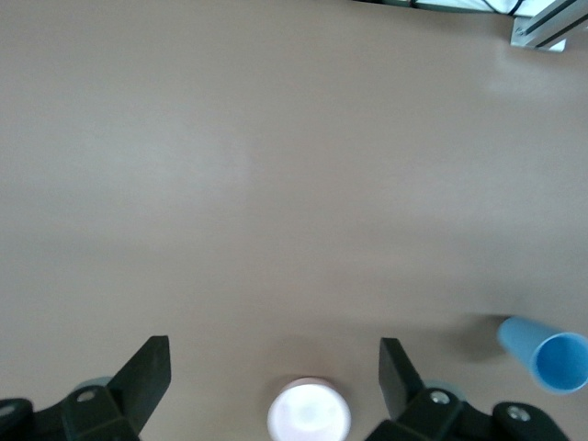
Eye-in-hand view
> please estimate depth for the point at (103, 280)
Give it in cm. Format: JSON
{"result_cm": 57.8}
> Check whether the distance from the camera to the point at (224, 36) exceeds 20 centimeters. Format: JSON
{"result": true}
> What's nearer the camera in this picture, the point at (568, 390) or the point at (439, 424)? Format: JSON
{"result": "point at (439, 424)"}
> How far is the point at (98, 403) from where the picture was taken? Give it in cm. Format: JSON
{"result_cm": 10.1}
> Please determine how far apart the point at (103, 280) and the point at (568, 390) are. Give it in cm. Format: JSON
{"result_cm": 68.8}
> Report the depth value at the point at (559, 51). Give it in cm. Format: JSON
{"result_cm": 53.5}
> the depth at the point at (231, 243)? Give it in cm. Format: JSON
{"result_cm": 57.0}
